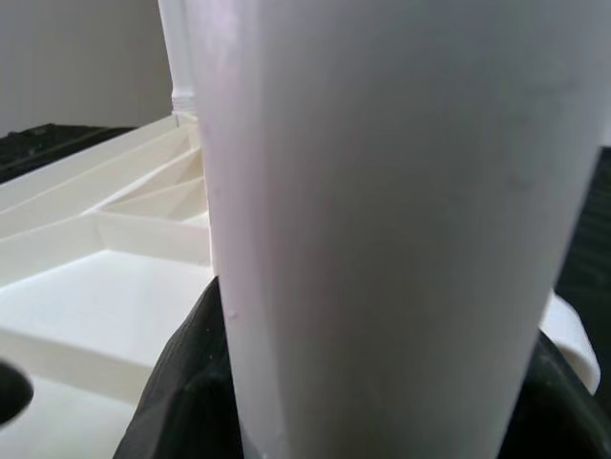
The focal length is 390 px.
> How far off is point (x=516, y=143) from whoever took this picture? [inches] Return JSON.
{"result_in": 1.9}
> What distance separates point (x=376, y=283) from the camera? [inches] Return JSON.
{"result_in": 2.1}
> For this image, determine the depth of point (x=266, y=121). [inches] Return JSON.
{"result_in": 1.9}
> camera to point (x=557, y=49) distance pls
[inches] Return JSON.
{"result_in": 1.8}
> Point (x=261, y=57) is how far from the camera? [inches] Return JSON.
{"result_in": 1.8}
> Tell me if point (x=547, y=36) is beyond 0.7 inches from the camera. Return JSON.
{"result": true}
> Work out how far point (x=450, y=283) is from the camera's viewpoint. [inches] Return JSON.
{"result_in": 2.1}
